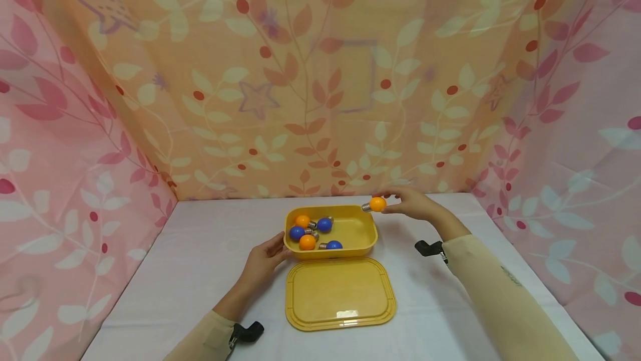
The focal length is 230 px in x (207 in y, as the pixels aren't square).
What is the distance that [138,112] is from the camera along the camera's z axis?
568 millimetres

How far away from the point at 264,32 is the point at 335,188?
0.513 metres

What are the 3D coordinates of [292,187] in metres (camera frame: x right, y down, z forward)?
(-0.099, 0.027, 0.791)

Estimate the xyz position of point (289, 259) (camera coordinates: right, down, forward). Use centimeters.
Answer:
(-8.5, 23.4, 62.5)

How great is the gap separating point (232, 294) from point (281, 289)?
11.7 centimetres

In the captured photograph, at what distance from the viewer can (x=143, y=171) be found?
2.067 ft

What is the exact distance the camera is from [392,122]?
24.46 inches

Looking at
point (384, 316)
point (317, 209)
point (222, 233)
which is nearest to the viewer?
point (384, 316)

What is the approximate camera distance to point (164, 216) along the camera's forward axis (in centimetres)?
71.7

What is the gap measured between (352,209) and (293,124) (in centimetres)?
36.2

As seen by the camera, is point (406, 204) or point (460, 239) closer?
point (460, 239)

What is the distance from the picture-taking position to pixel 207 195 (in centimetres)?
79.5

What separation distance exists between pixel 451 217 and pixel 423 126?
299mm

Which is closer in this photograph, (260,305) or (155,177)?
(260,305)

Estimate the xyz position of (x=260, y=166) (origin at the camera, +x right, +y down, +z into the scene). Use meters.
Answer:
(-0.186, -0.049, 0.713)

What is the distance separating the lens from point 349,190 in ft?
2.666

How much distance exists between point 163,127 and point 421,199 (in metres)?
0.655

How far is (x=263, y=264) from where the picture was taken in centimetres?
51.3

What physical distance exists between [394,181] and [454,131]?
238mm

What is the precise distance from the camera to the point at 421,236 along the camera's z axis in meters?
0.687

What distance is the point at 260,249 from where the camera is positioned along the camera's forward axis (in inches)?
21.28

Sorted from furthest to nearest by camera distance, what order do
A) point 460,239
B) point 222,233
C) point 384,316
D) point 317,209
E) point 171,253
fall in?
point 317,209, point 222,233, point 171,253, point 384,316, point 460,239
